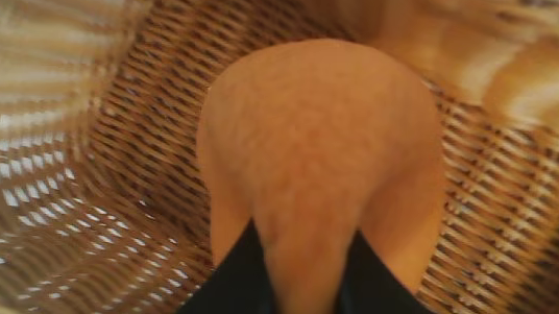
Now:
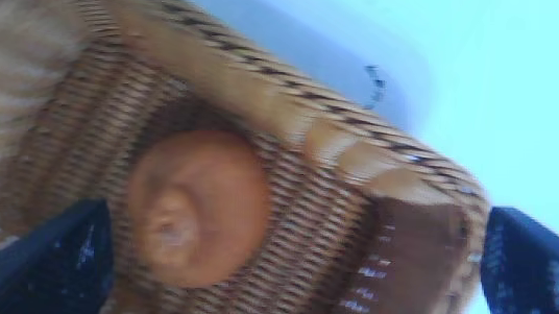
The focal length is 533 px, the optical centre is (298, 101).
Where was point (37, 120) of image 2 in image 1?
[121, 63]
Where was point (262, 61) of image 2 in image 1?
out of view
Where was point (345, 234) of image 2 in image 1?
[553, 226]
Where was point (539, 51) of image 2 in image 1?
out of view
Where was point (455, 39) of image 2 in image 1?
out of view
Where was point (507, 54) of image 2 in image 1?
out of view
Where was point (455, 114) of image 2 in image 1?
out of view
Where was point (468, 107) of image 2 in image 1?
out of view
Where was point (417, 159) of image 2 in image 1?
out of view
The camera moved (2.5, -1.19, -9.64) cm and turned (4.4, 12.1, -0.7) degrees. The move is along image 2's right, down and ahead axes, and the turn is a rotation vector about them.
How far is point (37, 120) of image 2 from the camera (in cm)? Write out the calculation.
Same point in image 1: (121, 63)
Lens distortion: small
Without the rotation = (121, 63) rotated by (-4.4, -12.1, 0.7) degrees = (-15, 99)
Parallax in x = -15 - 37 = -52 px
Pixels from centre = -15 - 298 = -313 px
Depth = (focal length · move right - pixels from centre · move ahead) / parallax = (533 · 2.5 - (-313) · (-9.64)) / (-52) = (1332.5 - 3017.32) / (-52) = -1684.82 / (-52) = 32.4 cm
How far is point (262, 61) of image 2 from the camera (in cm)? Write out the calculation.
Same point in image 1: out of view, so can't triangulate
Depth ≈ 25.1 cm
